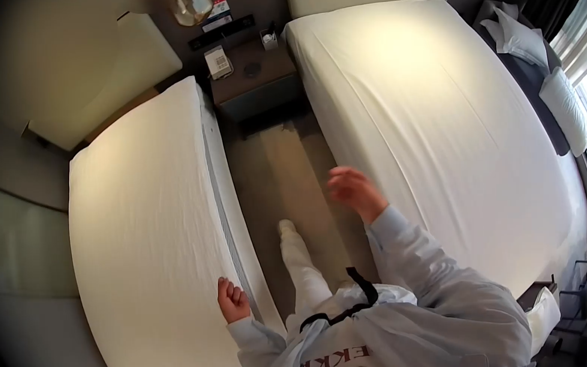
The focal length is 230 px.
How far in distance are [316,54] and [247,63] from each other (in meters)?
0.40

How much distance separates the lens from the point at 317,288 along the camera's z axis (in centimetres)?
76.6

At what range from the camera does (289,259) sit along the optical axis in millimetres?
1177

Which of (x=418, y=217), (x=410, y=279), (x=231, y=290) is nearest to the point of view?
(x=410, y=279)

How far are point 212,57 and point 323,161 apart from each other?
3.332 ft

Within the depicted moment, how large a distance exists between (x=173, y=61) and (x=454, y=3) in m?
2.08

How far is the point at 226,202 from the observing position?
1068 millimetres

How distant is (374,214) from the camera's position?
16.50 inches

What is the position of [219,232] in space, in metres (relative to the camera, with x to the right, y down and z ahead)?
(-0.305, 0.200, 0.896)

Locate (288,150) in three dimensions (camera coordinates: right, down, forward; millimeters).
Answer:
(-34, -218, 1505)

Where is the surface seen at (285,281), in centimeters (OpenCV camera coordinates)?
(-4.7, 55.0, 120.4)

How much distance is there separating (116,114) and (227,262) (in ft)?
4.19

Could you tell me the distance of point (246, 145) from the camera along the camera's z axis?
163.8 centimetres

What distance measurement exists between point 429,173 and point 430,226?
8.26 inches

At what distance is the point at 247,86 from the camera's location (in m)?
1.18

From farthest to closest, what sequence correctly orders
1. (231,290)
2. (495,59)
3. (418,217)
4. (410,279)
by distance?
(495,59) → (418,217) → (231,290) → (410,279)

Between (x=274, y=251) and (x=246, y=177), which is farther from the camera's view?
(x=246, y=177)

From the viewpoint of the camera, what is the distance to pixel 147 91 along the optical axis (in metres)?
1.21

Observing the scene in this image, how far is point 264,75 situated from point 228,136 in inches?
25.94

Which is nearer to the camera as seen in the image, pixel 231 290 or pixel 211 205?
pixel 231 290

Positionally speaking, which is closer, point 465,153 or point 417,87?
point 465,153

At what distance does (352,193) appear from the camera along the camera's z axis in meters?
0.44

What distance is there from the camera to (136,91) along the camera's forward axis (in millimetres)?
1138
